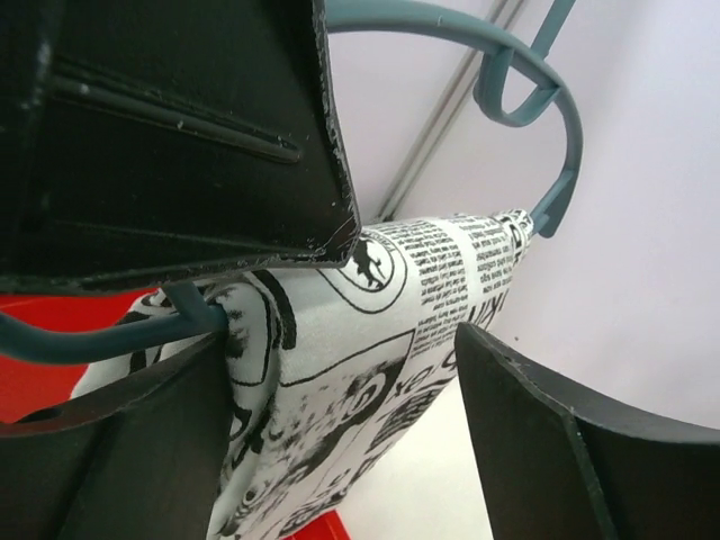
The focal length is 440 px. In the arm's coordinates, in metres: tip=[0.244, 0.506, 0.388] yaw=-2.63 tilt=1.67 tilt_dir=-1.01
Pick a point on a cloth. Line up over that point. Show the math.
Cloth: pixel (339, 353)
Spot straight below the gripper: (348, 333)
Error right in the picture ≈ -0.004 m
Error up in the picture ≈ -0.011 m
Picture right, in the arm's axes = (cos(yaw), sin(yaw)) = (cos(-2.63), sin(-2.63)) = (-0.872, -0.490)
Picture up, in the arm's axes = (-sin(yaw), cos(yaw)) = (0.490, -0.872)
Move = error right × picture right + error up × picture up = -0.004 × (-0.872, -0.490) + (-0.011) × (0.490, -0.872) = (-0.002, 0.012) m
Target = tip + move = (0.244, 0.506) + (-0.002, 0.012) = (0.242, 0.518) m
Distance to move = √((-0.002)² + 0.012²) = 0.012 m
Lined up before the move (within 0.02 m)? 0.012 < 0.02, so yes
